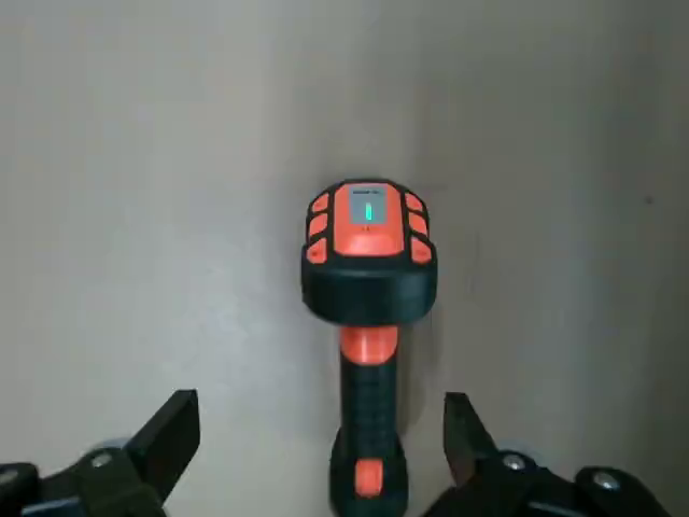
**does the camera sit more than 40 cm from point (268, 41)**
no

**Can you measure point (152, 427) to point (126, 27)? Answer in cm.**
Around 24.8 cm, point to point.

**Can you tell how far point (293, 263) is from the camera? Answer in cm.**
28.0 cm from the camera.

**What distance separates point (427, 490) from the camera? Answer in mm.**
Its depth is about 309 mm.

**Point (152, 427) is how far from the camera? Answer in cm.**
Close to 11.8 cm.

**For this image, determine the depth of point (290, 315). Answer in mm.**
About 286 mm.

